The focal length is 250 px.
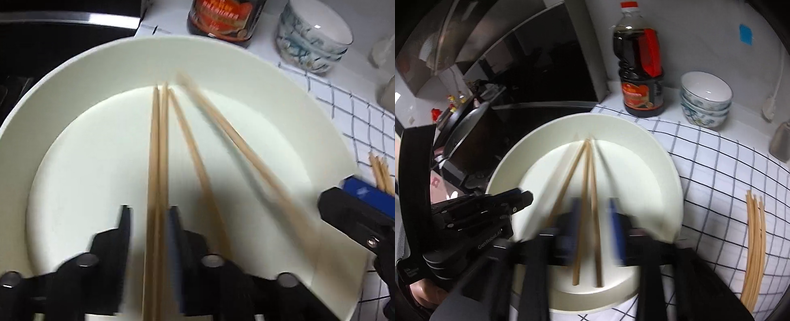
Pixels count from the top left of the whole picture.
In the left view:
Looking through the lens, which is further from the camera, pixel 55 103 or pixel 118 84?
pixel 118 84

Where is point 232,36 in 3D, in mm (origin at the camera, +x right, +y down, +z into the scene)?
(54, -168, 309)

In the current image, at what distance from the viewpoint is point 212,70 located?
0.771 feet

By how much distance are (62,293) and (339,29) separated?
439mm

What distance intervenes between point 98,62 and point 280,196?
0.659 ft

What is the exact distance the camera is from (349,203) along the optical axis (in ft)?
0.354

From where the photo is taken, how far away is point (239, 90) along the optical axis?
0.248 m

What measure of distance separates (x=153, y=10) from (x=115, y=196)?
31.8 cm

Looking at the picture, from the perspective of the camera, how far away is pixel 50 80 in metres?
0.152

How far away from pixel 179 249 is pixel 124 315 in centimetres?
10.7

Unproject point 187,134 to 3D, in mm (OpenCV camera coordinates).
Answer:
(-9, -23, 221)

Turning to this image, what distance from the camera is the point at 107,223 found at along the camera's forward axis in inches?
6.82

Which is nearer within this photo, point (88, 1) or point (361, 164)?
point (88, 1)

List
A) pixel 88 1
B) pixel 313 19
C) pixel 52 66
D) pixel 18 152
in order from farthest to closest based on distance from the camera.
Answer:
1. pixel 313 19
2. pixel 88 1
3. pixel 52 66
4. pixel 18 152

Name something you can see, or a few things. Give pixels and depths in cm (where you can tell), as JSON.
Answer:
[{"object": "large white plate", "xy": [14, 138], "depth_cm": 13.6}, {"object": "checked cloth", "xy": [393, 131]}]

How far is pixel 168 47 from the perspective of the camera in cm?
20.7

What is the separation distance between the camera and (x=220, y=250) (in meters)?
0.187

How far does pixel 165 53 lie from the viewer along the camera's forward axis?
21.2cm
